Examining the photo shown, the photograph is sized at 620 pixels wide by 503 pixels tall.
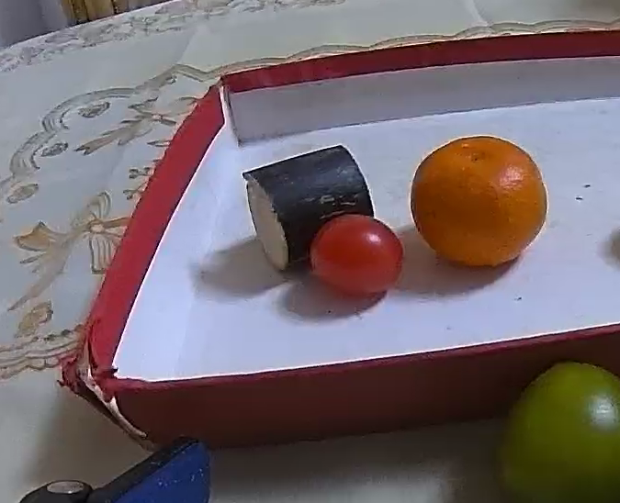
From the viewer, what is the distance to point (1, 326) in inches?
9.69

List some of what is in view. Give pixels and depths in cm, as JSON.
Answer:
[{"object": "cherry tomato", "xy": [355, 255], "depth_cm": 20.5}]

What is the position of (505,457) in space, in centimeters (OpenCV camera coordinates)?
(3.8, 4.1, 12.8)

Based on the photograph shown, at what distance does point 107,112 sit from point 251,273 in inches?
8.85

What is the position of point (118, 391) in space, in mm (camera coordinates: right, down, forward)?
(-46, 32, 156)

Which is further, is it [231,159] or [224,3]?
[224,3]

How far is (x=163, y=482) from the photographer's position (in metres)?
0.130

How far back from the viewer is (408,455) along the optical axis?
163 millimetres

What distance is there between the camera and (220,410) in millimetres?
160

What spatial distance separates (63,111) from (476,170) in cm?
32.4

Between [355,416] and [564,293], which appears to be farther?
[564,293]

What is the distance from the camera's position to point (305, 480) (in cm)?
16.3

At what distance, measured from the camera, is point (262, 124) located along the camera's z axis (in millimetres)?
319

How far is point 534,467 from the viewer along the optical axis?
0.120 meters

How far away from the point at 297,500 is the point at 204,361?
0.202 feet

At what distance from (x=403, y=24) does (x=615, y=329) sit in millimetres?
356

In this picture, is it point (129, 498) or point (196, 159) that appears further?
point (196, 159)

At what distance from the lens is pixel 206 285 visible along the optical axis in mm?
237
